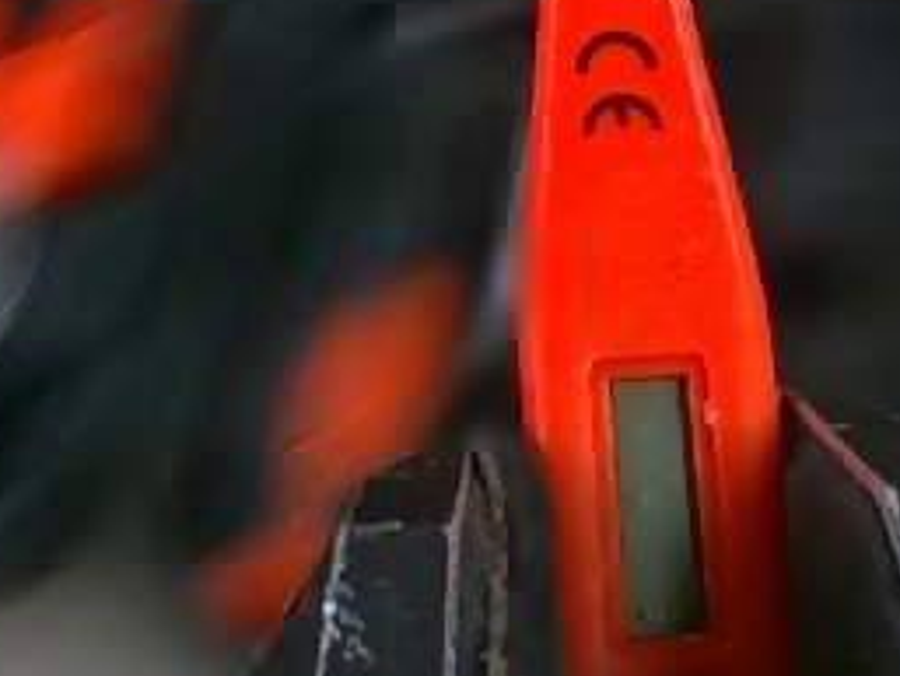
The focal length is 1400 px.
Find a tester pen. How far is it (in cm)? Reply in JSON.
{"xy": [628, 436], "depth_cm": 9.0}
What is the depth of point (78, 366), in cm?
18.4
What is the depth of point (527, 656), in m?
0.070
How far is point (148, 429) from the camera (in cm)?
18.3
